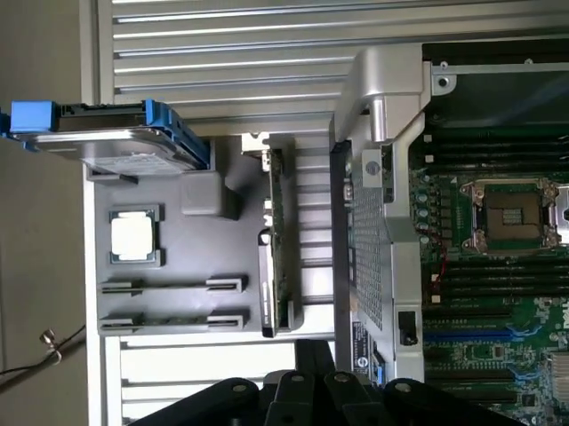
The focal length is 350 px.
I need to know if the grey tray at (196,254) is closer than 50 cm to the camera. yep
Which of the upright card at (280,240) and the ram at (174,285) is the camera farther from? the ram
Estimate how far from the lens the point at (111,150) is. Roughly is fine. 25 cm
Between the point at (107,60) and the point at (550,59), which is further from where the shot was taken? the point at (107,60)
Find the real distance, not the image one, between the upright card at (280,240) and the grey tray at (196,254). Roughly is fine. 10 cm
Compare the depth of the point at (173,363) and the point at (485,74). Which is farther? the point at (173,363)
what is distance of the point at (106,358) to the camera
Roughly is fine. 38 cm
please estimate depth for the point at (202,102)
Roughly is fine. 39 cm
